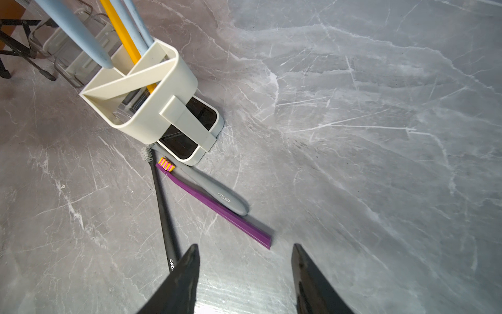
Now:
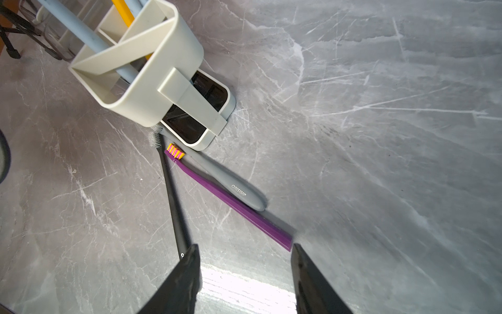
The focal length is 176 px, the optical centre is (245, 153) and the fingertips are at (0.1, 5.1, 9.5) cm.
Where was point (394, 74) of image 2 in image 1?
[348, 99]
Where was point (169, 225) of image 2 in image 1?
[158, 234]
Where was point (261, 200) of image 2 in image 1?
[244, 206]
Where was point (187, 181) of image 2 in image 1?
[177, 191]
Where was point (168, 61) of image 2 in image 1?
[169, 90]
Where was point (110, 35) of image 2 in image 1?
[118, 69]
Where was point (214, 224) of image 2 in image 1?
[202, 230]
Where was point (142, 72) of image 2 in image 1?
[148, 99]
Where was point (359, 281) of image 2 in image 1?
[328, 272]
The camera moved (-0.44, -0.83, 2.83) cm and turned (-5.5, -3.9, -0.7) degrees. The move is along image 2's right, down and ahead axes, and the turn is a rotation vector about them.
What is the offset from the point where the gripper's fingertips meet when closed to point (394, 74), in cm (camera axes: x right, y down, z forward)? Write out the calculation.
Match in image 1: (348, 99)
Lens distortion: small
Corrected for the turn = (348, 99) rotated by (5.5, 3.9, 0.7) degrees = (370, 78)
Parallax in x = 370 − 394 = -24 px
Pixels from centre = 370 − 245 = 125 px
Depth = (focal length × move right − pixels from centre × move ahead) ÷ parallax = (176 × (-0.44) − 125 × 2.83) ÷ (-24) = (-77.44 − 353.75) ÷ (-24) = -431.19 ÷ (-24) = 18.0 cm
Right of the camera ≈ 15.3 cm
Down from the camera ≈ -7.5 cm
From the fingertips = (right, down, depth) − fingertips = (15.3, -7.5, 18.0) − (0.1, 5.1, 9.5) = (15.2, -12.6, 8.5) cm
Between the fingers? no
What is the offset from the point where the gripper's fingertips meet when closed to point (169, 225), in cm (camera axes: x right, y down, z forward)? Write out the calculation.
Match in image 1: (158, 234)
Lens distortion: small
Corrected for the turn = (158, 234) rotated by (5.5, 3.9, 0.7) degrees = (175, 211)
Parallax in y = 211 − 225 = -14 px
Pixels from centre = 211 − 153 = 58 px
Depth = (focal length × move down − pixels from centre × move ahead) ÷ parallax = (176 × (-0.83) − 58 × 2.83) ÷ (-14) = (-146.08 − 164.14) ÷ (-14) = -310.22 ÷ (-14) = 22.2 cm
Right of the camera ≈ -9.6 cm
Down from the camera ≈ 8.5 cm
From the fingertips = (right, down, depth) − fingertips = (-9.6, 8.5, 22.2) − (0.1, 5.1, 9.5) = (-9.7, 3.4, 12.7) cm
Between the fingers? no
